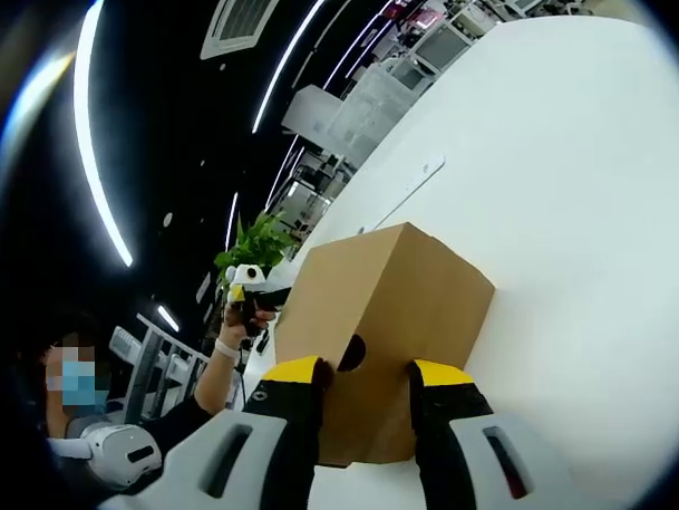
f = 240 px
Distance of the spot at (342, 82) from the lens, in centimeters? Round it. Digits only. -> 460
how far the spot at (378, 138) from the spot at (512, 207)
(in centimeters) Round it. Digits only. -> 92
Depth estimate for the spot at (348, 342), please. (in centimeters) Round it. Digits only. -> 11
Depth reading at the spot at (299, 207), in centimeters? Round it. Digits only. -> 524
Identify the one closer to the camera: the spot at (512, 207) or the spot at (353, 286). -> spot at (353, 286)
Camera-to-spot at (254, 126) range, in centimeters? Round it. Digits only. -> 375
